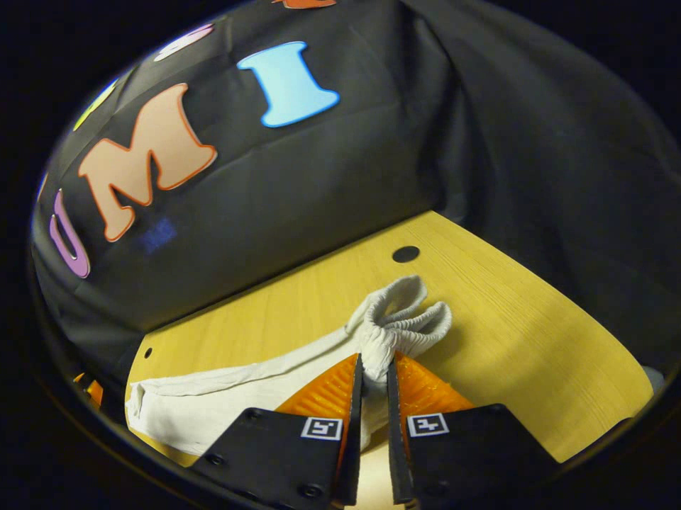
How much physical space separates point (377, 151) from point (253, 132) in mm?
244

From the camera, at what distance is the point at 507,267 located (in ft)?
0.84

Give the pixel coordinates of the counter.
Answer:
(540, 369)

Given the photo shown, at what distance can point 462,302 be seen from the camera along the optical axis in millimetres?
245

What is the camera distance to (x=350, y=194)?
44.1 centimetres

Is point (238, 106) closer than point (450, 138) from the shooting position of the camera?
Yes

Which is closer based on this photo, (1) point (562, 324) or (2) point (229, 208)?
(1) point (562, 324)

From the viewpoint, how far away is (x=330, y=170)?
1.342 ft

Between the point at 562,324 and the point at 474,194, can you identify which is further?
the point at 474,194

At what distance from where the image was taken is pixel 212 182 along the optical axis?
1.212ft

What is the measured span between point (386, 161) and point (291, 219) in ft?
0.76

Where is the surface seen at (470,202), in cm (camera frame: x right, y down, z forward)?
(32.2, -15.3, 49.6)

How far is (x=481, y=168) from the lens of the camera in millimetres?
451

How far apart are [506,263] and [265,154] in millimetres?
449

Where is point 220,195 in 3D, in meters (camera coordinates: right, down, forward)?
(-0.234, -0.129, 0.385)

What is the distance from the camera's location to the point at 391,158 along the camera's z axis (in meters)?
0.42

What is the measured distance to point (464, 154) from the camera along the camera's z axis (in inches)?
17.65

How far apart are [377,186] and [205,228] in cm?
36.7
